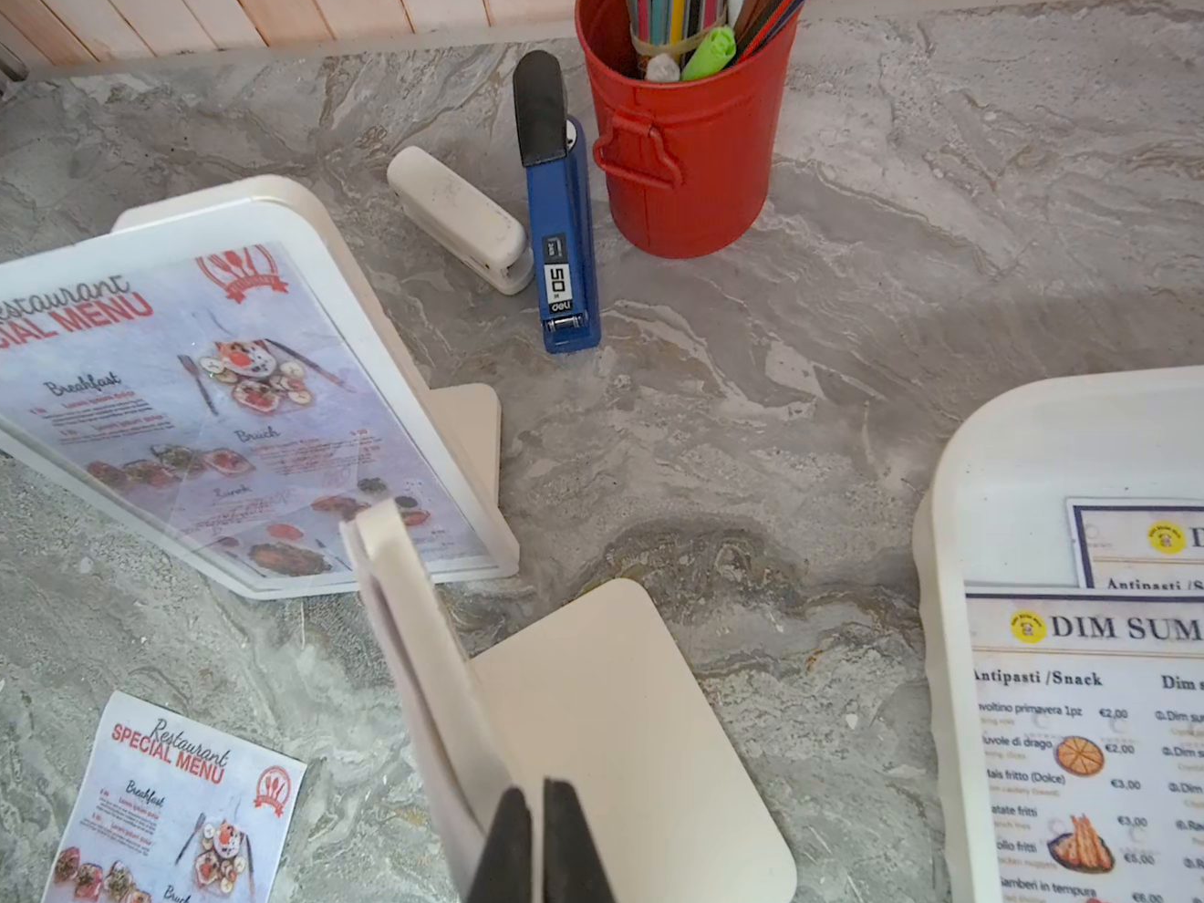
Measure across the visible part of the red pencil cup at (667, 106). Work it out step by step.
Real size ≈ 8.7 cm
Edge pixels: (593, 93), (775, 125)
Size in the image = √((775 − 593)² + (125 − 93)²) = 185 px
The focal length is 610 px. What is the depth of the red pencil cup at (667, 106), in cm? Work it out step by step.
Distance = focal length × real size ÷ size in the image = 610 × 8.7 ÷ 185 = 28.7 cm
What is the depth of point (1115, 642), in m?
0.262
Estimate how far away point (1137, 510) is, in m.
0.274
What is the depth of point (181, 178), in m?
0.483
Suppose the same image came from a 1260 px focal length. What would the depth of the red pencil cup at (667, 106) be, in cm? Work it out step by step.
Distance = focal length × real size ÷ size in the image = 1260 × 8.7 ÷ 185 = 59.3 cm
